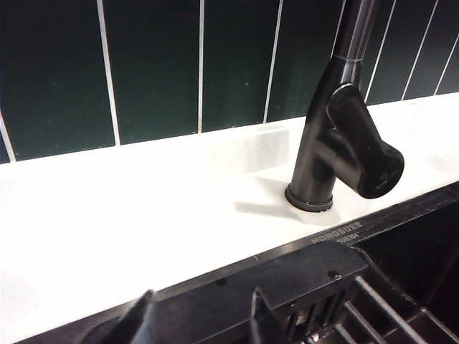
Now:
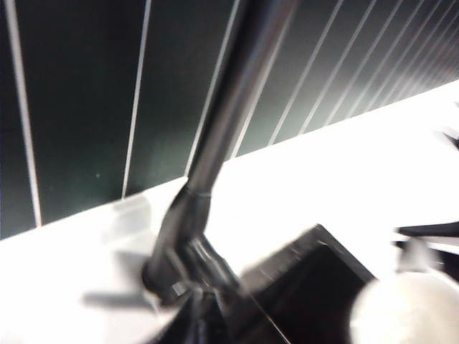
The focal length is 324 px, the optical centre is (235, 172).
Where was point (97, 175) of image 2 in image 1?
[246, 83]
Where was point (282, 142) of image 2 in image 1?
[414, 100]
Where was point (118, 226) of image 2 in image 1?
[261, 150]
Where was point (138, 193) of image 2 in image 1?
[277, 121]
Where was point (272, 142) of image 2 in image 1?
[403, 97]
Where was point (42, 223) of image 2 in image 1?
[202, 130]
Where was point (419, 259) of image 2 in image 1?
out of view
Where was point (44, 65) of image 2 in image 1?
out of view
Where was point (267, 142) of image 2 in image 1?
[399, 96]
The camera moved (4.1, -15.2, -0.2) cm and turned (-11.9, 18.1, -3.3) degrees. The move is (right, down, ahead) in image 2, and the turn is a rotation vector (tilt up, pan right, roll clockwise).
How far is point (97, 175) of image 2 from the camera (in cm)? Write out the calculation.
Match in image 1: (246, 83)
Lens distortion: small
Corrected for the turn = (246, 83) rotated by (11.9, -18.1, 3.3) degrees = (145, -3)
Parallax in y = -3 - 175 = -178 px
Pixels from centre = -3 - 172 = -175 px
Depth = (focal length × move down - pixels from centre × move ahead) / parallax = (324 × (-15.2) - (-175) × (-0.2)) / (-178) = (-4924.8 - 35) / (-178) = -4959.8 / (-178) = 27.9 cm
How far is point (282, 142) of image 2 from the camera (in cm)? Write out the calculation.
Match in image 1: (414, 100)
Lens distortion: small
Corrected for the turn = (414, 100) rotated by (11.9, -18.1, 3.3) degrees = (309, 45)
Parallax in y = 45 - 142 = -97 px
Pixels from centre = 45 - 172 = -127 px
Depth = (focal length × move down - pixels from centre × move ahead) / parallax = (324 × (-15.2) - (-127) × (-0.2)) / (-97) = (-4924.8 - 25.4) / (-97) = -4950.2 / (-97) = 51.0 cm
